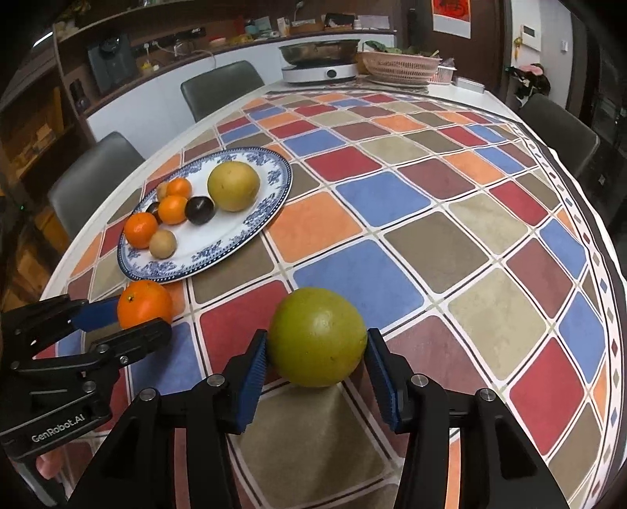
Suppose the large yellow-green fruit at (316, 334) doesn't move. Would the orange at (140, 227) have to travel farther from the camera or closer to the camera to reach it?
closer
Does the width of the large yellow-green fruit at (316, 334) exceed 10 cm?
no
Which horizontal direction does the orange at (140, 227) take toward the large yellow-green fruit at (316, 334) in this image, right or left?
right
